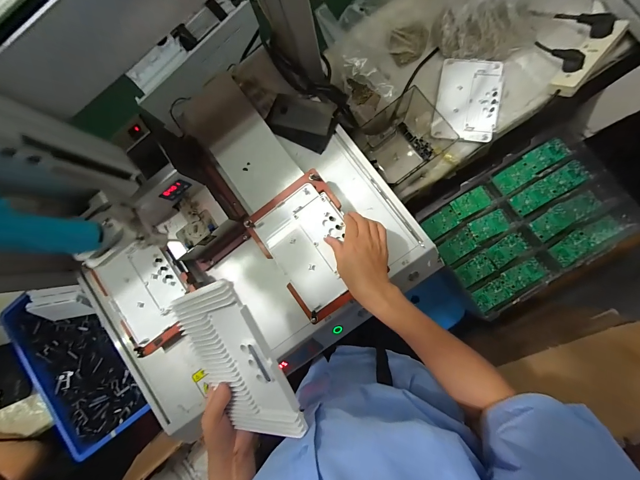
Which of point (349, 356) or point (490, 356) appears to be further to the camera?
point (490, 356)

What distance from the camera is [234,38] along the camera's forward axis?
666mm

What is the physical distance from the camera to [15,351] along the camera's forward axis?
27.15 inches

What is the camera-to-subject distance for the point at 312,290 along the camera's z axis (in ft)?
1.513

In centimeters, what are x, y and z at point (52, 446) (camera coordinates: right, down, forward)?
(-75.1, 58.0, 76.5)

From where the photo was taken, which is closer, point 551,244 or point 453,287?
point 551,244

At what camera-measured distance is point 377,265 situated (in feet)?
1.287

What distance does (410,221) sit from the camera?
50.4cm

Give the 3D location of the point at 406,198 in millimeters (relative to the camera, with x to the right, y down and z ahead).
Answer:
(207, -98, 650)

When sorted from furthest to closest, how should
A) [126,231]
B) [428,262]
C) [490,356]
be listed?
[490,356], [428,262], [126,231]

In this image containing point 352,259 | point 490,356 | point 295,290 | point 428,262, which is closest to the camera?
point 352,259

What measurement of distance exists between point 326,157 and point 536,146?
64.3 centimetres

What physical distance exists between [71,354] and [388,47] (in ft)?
3.633

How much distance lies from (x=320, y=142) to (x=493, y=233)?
0.571 m

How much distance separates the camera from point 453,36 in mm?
612

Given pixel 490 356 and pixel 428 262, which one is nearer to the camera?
pixel 428 262

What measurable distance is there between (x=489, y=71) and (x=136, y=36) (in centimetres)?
68.8

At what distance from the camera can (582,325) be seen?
3.109 ft

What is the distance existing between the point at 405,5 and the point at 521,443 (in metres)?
0.849

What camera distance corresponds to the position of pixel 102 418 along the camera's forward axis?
66.0cm

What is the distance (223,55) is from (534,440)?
877 mm

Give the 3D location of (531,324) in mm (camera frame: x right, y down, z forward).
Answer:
(777, 308, 1000)

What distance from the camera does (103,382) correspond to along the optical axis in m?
0.669
